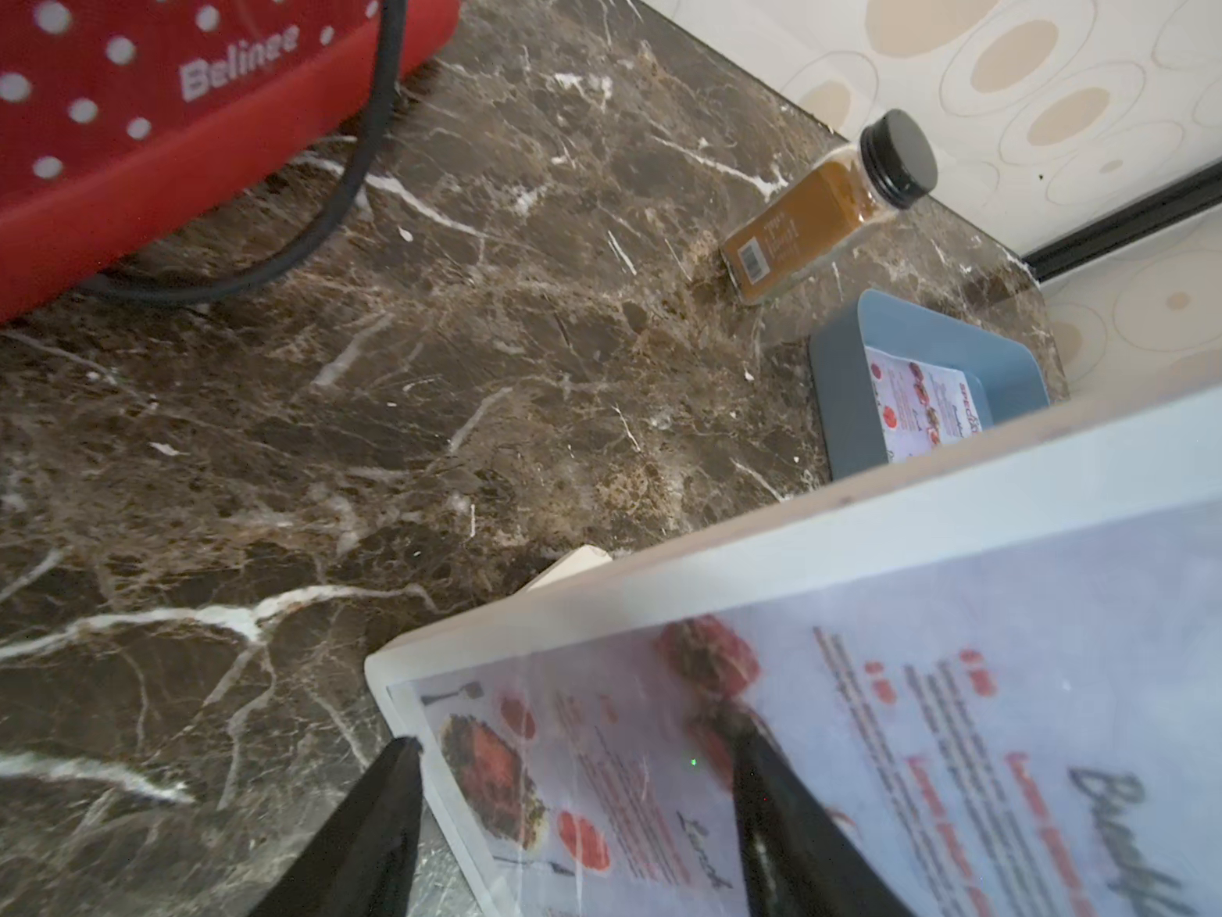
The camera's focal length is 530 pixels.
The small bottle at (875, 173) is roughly 4.2cm across.
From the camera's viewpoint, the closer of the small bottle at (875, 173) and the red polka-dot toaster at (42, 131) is the red polka-dot toaster.
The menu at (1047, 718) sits 6.5cm from the camera.
